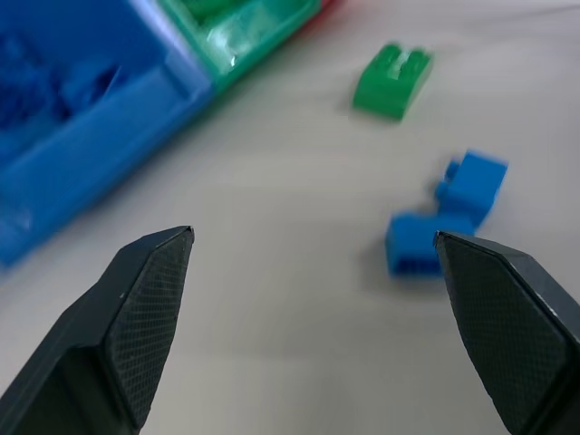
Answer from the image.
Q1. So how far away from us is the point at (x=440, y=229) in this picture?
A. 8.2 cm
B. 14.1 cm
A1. B.

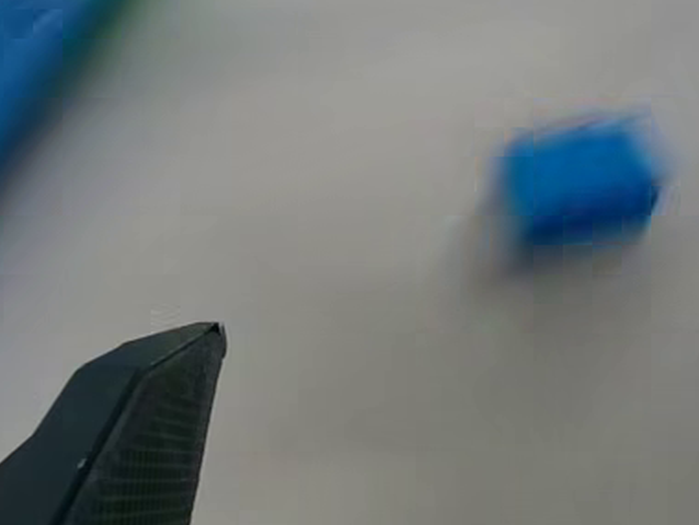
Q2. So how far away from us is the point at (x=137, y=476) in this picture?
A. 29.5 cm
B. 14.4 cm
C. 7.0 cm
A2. C.

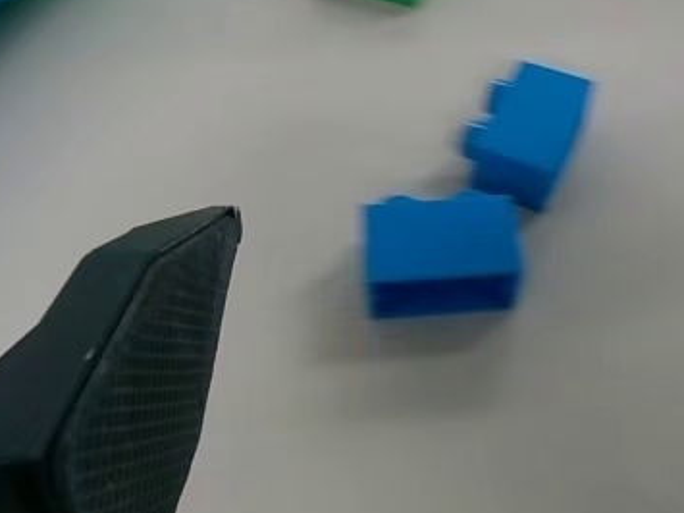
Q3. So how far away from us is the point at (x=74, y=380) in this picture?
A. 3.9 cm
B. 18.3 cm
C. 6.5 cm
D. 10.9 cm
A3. C.

